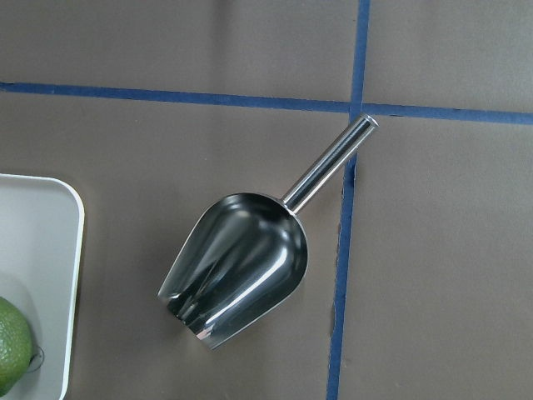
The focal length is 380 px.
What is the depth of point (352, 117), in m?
0.352
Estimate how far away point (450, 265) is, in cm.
34.4
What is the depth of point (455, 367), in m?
0.342
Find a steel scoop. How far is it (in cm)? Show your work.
Location: (241, 260)
Endpoints: (181, 319), (377, 123)
Apparent size = √((377 - 181)² + (319 - 123)²) = 277 px
True size ≈ 23.5 cm
Depth = focal length × true size / apparent size = 380 × 23.5 / 277 = 32.2 cm
